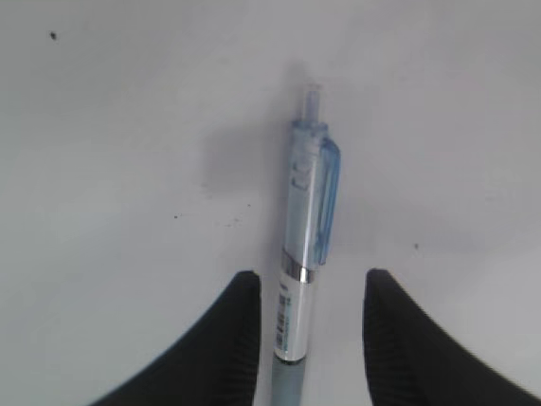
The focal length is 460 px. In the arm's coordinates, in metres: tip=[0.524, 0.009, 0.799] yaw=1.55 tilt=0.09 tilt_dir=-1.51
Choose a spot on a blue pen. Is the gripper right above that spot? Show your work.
Blue pen: pixel (305, 245)
Going straight down, the gripper lands at: (319, 247)
Error right in the image: about -0.004 m
Error up in the image: about 0.001 m
Image right, in the arm's axes = (cos(yaw), sin(yaw)) = (cos(1.55), sin(1.55)) = (0.021, 1.000)
Image up, in the arm's axes = (-sin(yaw), cos(yaw)) = (-1.000, 0.021)
Move = error right * image right + error up * image up = -0.004 * (0.021, 1.000) + 0.001 * (-1.000, 0.021) = (-0.001, -0.004) m
New position = tip + move = (0.524, 0.009) + (-0.001, -0.004) = (0.523, 0.005) m
Distance to move = sqrt((-0.001)^2 + (-0.004)^2) = 0.004 m
Lined up (within 0.02 m)? 0.004 < 0.02, so yes
